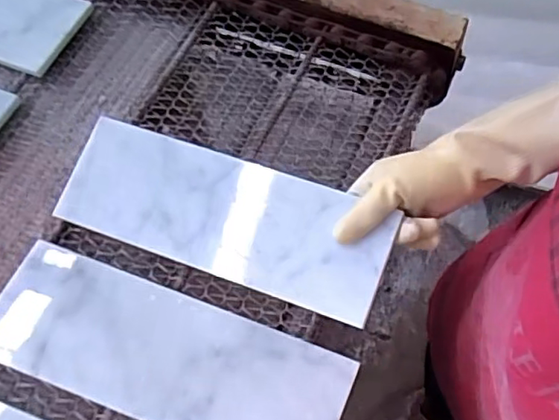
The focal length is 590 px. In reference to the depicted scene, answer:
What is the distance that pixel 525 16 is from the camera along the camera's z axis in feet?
5.009

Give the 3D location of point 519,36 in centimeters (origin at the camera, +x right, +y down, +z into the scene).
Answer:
(66.1, -48.0, 153.1)

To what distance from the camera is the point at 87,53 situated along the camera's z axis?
70.7 centimetres

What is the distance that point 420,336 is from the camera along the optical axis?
50.53 inches

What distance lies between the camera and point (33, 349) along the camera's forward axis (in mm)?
545

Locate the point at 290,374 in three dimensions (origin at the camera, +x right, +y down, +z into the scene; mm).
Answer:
(12, 138, 505)

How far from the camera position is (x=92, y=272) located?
1.874 feet

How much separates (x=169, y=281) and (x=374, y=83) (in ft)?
1.009

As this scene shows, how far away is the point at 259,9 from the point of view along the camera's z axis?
0.718 m

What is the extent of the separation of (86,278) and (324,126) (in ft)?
0.901

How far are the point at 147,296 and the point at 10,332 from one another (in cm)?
11.5

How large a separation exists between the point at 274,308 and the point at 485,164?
0.228 m

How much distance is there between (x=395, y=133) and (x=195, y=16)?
11.12 inches

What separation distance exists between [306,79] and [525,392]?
443 mm

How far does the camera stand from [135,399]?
1.688ft

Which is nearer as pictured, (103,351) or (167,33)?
(103,351)

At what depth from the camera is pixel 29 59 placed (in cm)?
69.0

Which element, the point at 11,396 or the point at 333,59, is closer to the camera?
the point at 11,396

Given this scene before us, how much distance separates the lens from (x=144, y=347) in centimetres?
53.0

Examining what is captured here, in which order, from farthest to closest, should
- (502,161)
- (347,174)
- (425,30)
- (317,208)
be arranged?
(425,30), (347,174), (317,208), (502,161)

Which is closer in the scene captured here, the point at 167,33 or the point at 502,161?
the point at 502,161

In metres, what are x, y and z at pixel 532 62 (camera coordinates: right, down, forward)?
(0.680, -0.397, 1.489)

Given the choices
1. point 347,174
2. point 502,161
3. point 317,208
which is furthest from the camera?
point 347,174
